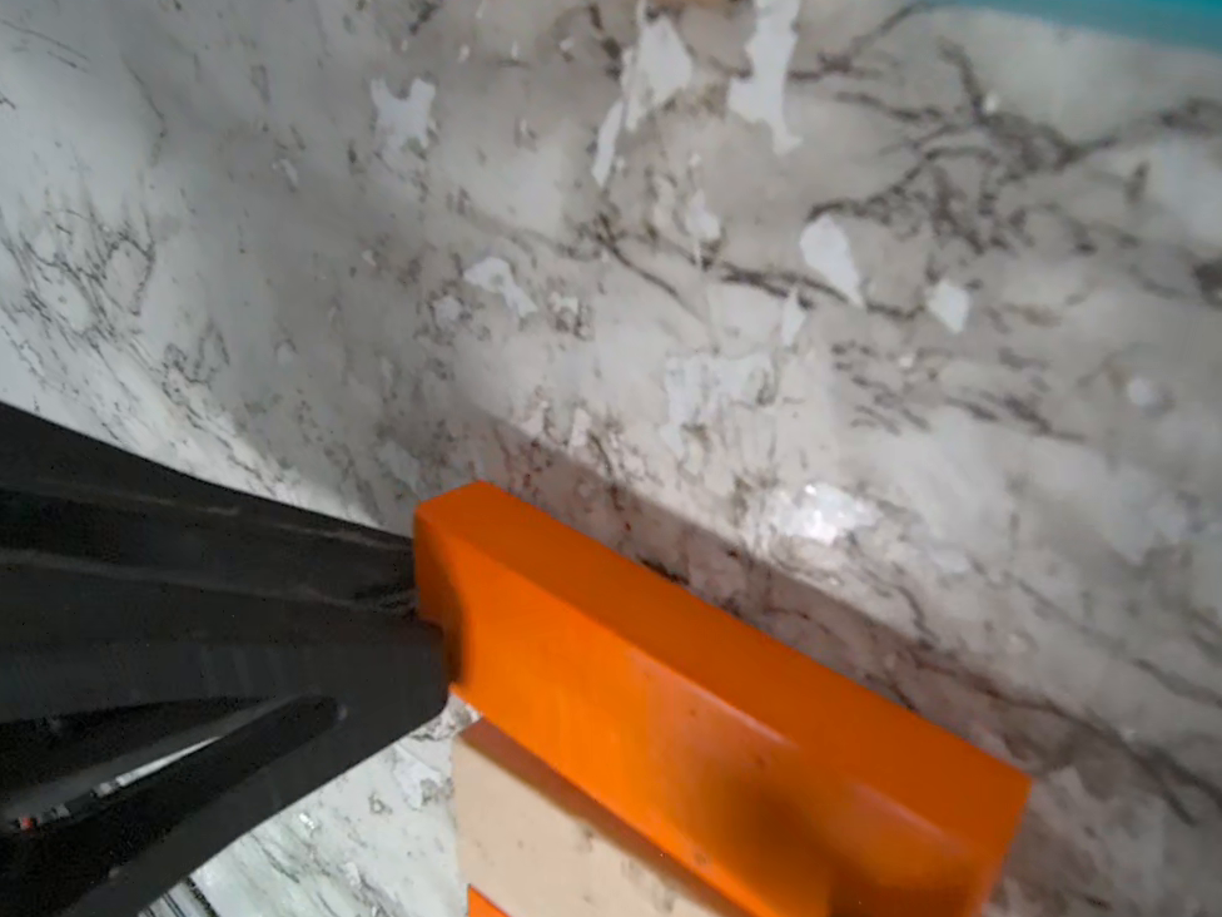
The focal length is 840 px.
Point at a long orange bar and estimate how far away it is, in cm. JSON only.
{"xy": [801, 791], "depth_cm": 9.1}
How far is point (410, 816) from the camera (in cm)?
18.5
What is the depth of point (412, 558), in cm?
13.1
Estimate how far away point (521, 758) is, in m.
0.131
